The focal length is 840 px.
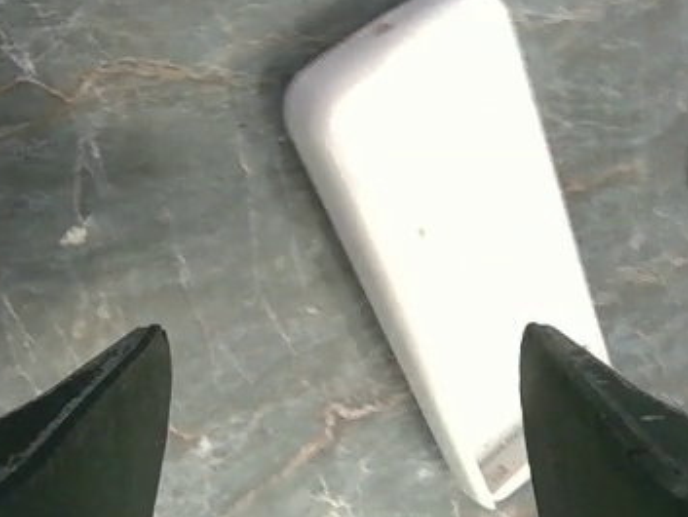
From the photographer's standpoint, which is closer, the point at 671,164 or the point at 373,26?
the point at 373,26

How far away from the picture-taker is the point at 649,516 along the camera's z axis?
0.278 feet

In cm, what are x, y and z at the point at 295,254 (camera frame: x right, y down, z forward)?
(-1.1, -0.1, 18.8)

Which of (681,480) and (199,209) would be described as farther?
(199,209)

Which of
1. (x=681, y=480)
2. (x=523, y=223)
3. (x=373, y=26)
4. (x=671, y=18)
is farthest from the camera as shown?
(x=671, y=18)

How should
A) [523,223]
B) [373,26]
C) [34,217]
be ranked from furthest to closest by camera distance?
[523,223], [373,26], [34,217]

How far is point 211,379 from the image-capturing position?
0.611 feet

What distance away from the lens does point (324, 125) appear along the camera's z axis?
163 mm

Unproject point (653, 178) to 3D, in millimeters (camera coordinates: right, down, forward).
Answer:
(92, -24, 249)

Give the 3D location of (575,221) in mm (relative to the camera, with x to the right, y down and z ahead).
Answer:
(65, -11, 236)

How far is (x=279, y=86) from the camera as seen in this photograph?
0.571 feet

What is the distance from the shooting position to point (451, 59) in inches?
6.78

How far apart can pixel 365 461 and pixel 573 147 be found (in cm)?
10.0

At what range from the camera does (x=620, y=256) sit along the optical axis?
251 millimetres

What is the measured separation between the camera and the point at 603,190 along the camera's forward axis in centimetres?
23.8

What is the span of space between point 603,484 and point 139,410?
67 millimetres

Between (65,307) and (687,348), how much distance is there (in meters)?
0.211

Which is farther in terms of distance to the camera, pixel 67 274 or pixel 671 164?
pixel 671 164

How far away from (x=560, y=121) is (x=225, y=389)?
4.36 inches

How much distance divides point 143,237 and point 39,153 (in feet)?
0.086

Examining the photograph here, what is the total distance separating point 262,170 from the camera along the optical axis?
17.8cm

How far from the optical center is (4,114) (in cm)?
14.7

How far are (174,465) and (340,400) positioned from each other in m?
0.043
